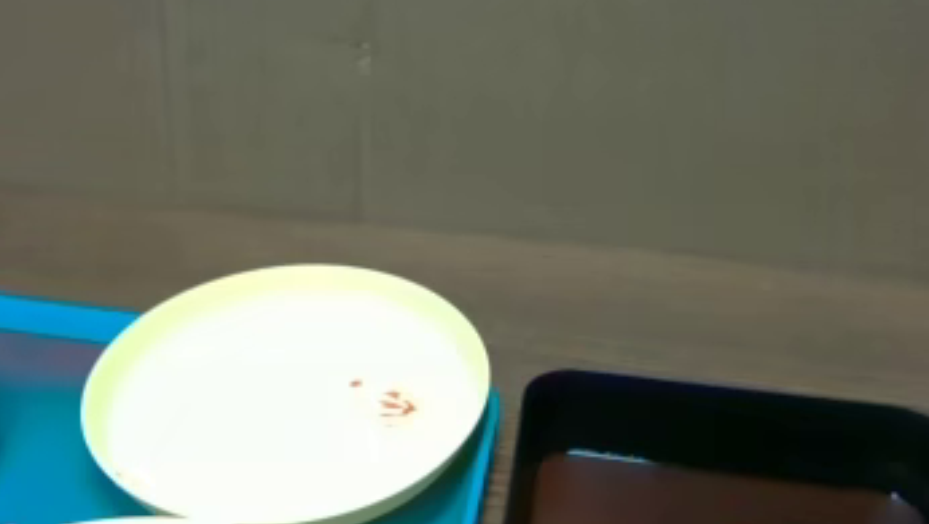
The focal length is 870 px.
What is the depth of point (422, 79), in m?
0.61
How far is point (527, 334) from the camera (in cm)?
51.5
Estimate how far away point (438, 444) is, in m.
0.39
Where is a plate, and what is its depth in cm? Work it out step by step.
Pixel: (285, 393)
Edges: (84, 401), (484, 401)
Span in the image = 484 - 84 = 400 px
Physical span: about 18.3 cm
Depth = focal length * physical span / span in the image = 870 * 18.3 / 400 = 39.8 cm
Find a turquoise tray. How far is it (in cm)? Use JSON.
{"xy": [36, 485], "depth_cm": 37.4}
